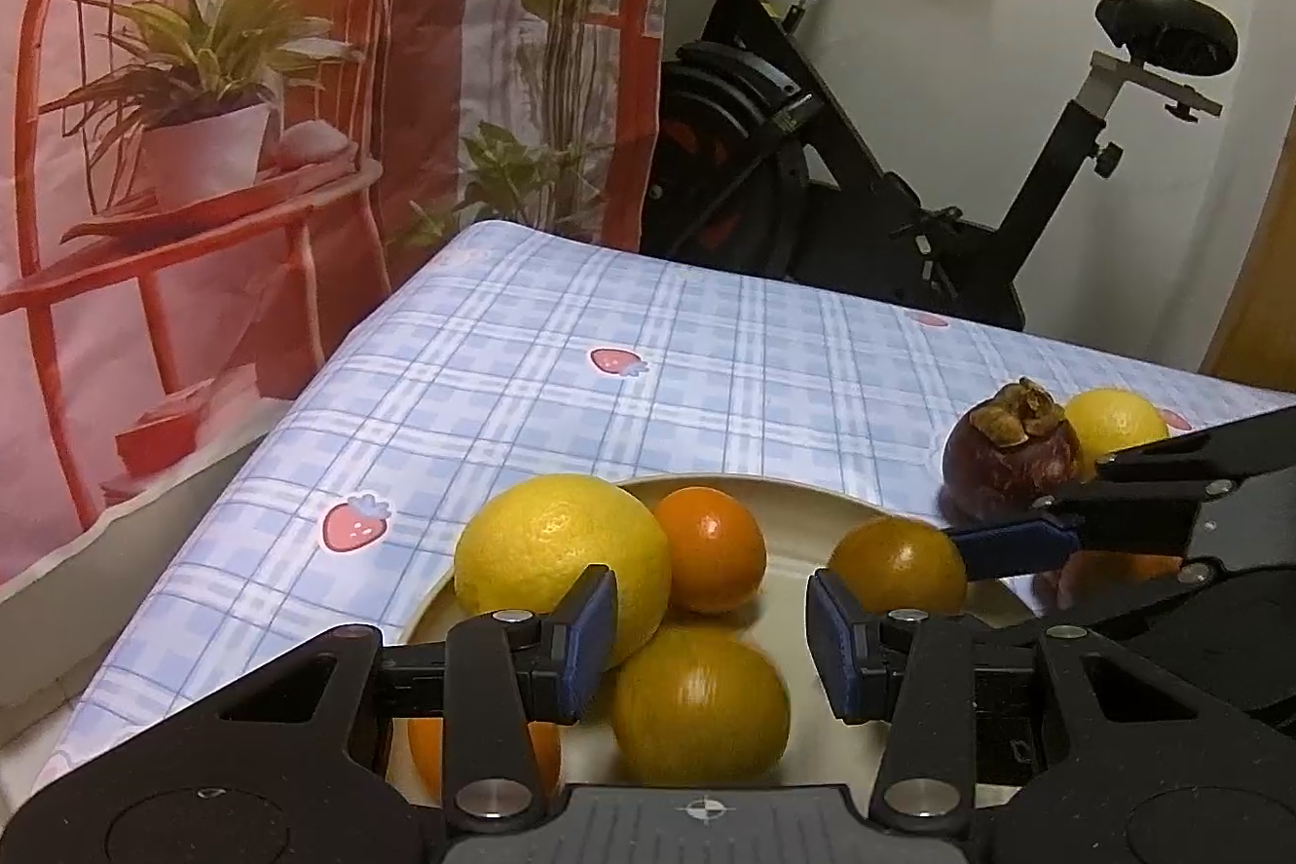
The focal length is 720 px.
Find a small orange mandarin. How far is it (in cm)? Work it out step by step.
Location: (712, 533)
Edge pixels: (701, 486), (725, 611)
Apparent span = √((725 − 701)² + (611 − 486)²) = 127 px
Physical span ≈ 4.0 cm
Depth = focal length × physical span / apparent span = 720 × 4.0 / 127 = 22.7 cm
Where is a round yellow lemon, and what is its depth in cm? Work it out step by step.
Location: (538, 533)
Edge pixels: (469, 522), (668, 595)
Apparent span = √((668 − 469)² + (595 − 522)²) = 212 px
Physical span ≈ 5.6 cm
Depth = focal length × physical span / apparent span = 720 × 5.6 / 212 = 19.0 cm
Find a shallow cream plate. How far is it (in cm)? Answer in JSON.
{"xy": [804, 524], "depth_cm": 24.8}
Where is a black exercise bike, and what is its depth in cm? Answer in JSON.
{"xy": [733, 199], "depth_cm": 121.3}
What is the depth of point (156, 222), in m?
0.516
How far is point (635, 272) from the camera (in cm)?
46.0
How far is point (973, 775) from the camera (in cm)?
6.3
